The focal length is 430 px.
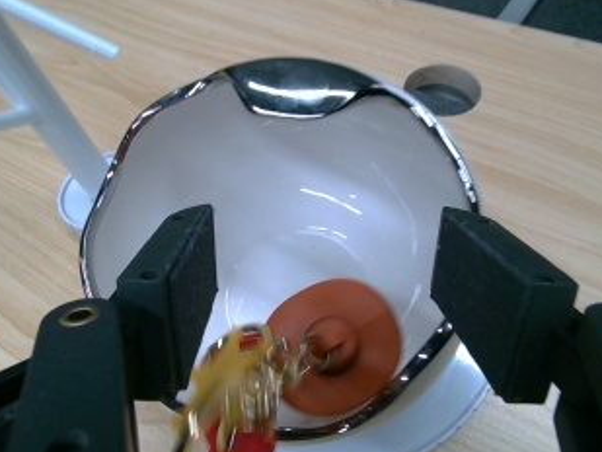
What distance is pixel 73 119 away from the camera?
0.205 meters

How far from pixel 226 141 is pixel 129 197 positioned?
0.046 metres

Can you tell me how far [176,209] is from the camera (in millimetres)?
180

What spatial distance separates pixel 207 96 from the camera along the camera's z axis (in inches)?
5.93

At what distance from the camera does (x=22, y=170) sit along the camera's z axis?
285 mm

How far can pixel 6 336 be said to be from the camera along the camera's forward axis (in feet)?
0.733

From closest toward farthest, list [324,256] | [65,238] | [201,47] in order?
[324,256] < [65,238] < [201,47]

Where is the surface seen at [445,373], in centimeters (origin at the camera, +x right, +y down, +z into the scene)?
(6.1, 6.3, 18.2)

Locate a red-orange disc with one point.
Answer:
(338, 343)

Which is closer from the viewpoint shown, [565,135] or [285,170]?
[285,170]

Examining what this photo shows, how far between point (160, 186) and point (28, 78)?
3.02 inches

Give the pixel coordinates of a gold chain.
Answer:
(244, 375)

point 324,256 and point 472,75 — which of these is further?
point 472,75

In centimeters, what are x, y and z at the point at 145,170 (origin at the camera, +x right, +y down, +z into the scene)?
(-6.0, -2.1, 16.0)

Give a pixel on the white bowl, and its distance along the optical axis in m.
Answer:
(289,195), 0.197 m

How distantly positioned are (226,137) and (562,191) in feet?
0.611

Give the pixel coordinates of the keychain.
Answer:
(299,365)

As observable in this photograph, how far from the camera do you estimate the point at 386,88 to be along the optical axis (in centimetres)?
12.8

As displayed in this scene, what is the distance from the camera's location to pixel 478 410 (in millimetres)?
185

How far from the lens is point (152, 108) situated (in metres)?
0.148

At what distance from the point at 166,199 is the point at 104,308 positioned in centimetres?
11.1
